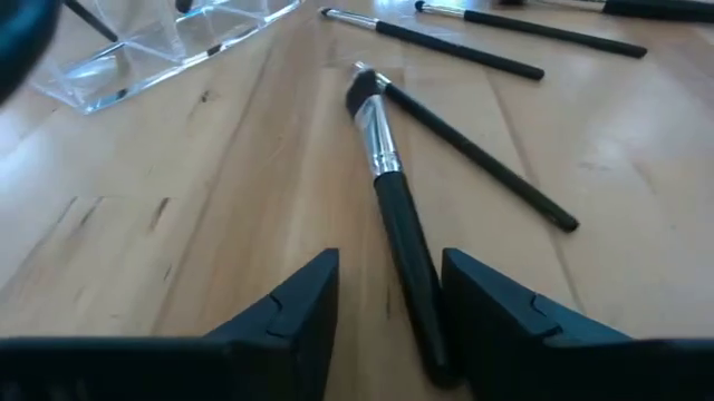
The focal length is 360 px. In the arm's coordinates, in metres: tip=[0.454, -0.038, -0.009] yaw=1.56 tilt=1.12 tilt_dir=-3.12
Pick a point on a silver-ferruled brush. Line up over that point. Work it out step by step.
Silver-ferruled brush: pixel (384, 167)
Going straight down, the gripper lands at: (392, 266)
Offset right in the picture ≈ 0.000 m
Offset up in the picture ≈ 0.036 m
Picture right, in the arm's axes = (cos(yaw), sin(yaw)) = (cos(1.56), sin(1.56)) = (0.011, 1.000)
Picture up, in the arm's axes = (-sin(yaw), cos(yaw)) = (-1.000, 0.011)
Move = offset right × picture right + offset up × picture up = 0.000 × (0.011, 1.000) + 0.036 × (-1.000, 0.011) = (-0.036, 0.000) m
Goal = tip + move = (0.454, -0.038) + (-0.036, 0.000) = (0.418, -0.038) m
Distance to move = √((-0.036)² + 0.000²) = 0.036 m
Already lined up (within 0.02 m)? 0.036 ≥ 0.02, so no
